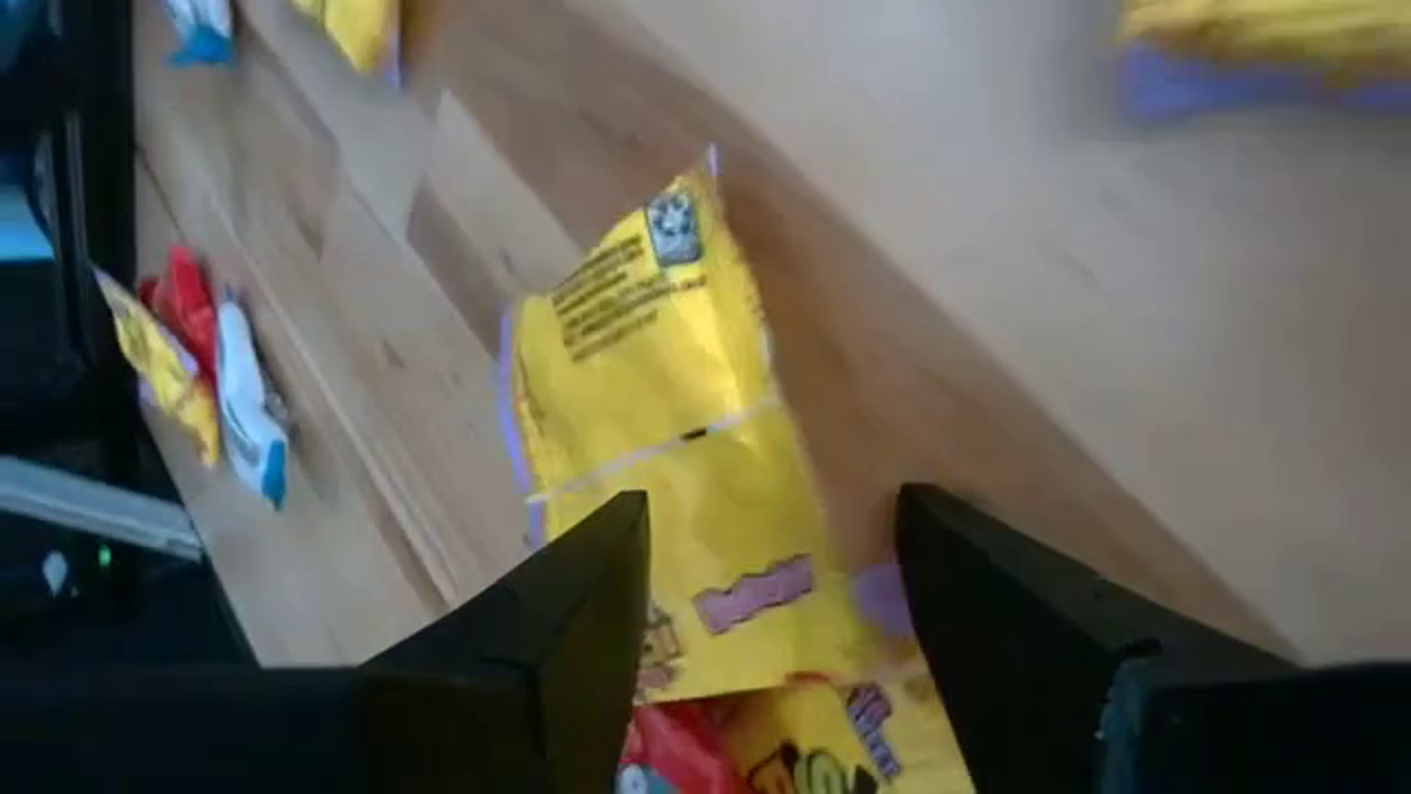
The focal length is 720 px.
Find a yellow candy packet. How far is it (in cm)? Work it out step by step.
Position in the image: (644, 409)
Edge pixels: (593, 253), (743, 689)
Apparent size = sqrt((743 - 593)^2 + (689 - 253)^2) = 461 px
Real size: about 7.8 cm
Depth = focal length * real size / apparent size = 720 * 7.8 / 461 = 12.2 cm
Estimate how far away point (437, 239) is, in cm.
18.4
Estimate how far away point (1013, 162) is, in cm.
9.2
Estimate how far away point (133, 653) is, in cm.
61.7
